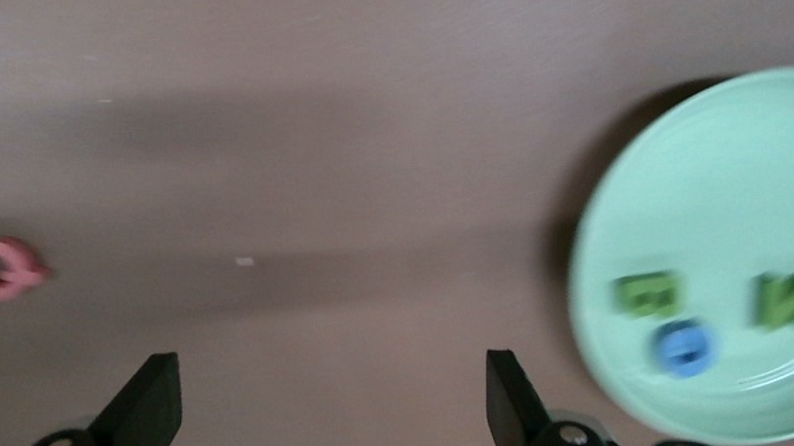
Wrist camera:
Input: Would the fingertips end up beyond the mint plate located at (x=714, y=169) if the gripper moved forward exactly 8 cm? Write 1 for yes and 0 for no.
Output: 0
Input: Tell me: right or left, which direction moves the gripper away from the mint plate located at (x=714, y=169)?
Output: left
